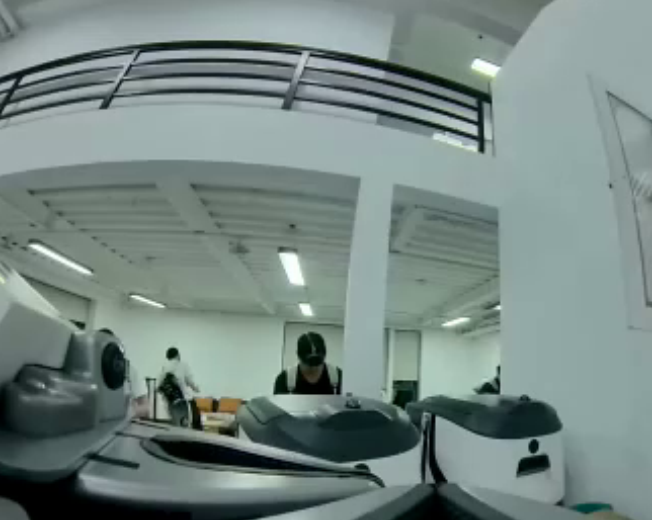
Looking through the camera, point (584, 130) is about 1.1m away.
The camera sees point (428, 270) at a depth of 3.6m.
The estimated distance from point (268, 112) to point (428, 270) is 2.4m.
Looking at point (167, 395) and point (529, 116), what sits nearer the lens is point (529, 116).
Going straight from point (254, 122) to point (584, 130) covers 1.9m.
